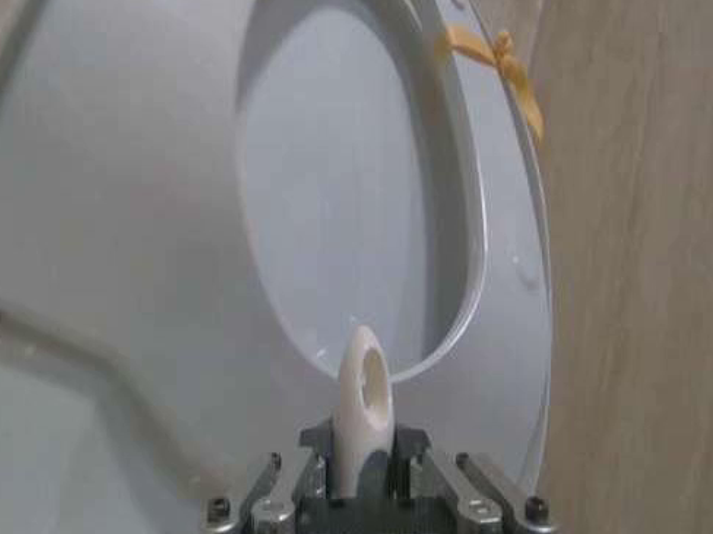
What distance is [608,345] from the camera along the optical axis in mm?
648

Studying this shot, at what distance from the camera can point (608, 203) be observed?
2.399 feet

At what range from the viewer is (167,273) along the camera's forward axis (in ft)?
0.782

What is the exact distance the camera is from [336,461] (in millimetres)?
172

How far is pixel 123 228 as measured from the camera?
228 mm

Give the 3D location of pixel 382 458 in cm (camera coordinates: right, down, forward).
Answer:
(0.9, 5.4, 17.3)

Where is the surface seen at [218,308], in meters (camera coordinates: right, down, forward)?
(-0.075, 0.017, 0.250)

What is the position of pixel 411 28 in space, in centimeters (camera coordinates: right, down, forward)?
(4.9, -16.7, 45.1)

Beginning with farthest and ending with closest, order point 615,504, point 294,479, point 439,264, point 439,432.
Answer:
1. point 615,504
2. point 439,264
3. point 439,432
4. point 294,479

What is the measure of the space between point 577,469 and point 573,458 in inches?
0.48

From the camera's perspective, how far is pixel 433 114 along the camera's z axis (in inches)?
17.45

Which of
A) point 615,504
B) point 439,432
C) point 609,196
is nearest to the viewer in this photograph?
point 439,432

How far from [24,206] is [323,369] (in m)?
0.163

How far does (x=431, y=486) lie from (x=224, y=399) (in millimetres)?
149

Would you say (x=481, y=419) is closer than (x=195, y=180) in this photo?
No

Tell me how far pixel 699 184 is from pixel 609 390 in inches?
9.23

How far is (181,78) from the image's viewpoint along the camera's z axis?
0.241 m

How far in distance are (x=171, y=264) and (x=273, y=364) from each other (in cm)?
6.9

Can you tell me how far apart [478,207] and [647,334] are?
0.374 m

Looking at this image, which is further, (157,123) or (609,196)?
(609,196)

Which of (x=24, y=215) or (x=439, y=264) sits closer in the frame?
(x=24, y=215)

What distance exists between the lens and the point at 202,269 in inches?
9.62

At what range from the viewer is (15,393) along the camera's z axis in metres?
0.219
